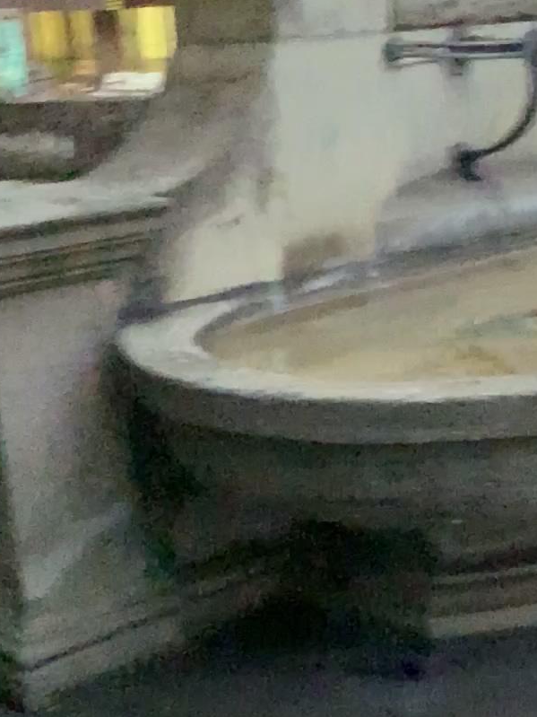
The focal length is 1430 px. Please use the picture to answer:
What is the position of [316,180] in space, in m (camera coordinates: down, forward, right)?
(-0.43, 3.56, 0.12)

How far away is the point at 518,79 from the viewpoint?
4.14m

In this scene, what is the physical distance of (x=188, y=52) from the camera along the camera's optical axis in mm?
3633

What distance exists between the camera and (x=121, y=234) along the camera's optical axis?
3.21m

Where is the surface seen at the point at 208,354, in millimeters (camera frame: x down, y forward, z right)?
(-6, 3353, -136)

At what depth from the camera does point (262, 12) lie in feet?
11.5

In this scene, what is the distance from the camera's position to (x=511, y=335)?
4.04m

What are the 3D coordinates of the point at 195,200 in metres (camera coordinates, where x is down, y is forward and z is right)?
(-0.35, 3.31, -0.16)

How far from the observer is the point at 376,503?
2.71 m

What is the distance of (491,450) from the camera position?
255cm

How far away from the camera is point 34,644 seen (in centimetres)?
316

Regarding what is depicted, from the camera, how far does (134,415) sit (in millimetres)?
3290
